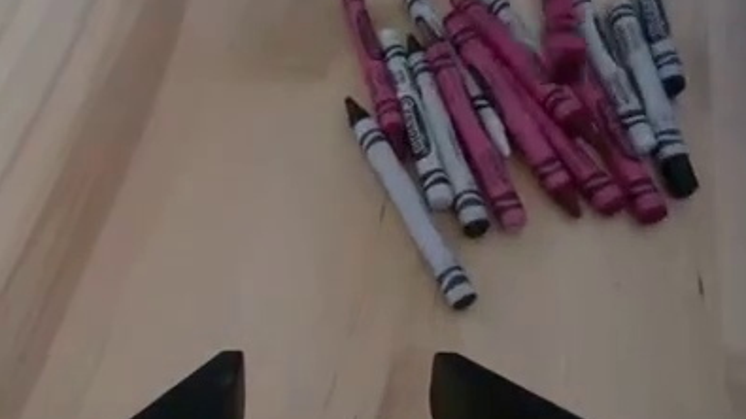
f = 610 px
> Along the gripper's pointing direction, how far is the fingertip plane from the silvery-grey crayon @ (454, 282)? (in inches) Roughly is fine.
Approx. 3 inches
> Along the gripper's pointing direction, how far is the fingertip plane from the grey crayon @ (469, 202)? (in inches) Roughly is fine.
Approx. 4 inches
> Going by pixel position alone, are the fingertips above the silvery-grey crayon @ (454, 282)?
No
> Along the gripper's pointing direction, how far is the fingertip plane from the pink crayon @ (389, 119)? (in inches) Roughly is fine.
Approx. 5 inches
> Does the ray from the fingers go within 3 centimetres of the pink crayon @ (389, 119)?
No
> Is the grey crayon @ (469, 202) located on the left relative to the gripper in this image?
No
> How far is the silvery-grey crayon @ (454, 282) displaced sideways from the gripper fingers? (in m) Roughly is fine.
0.04 metres to the right
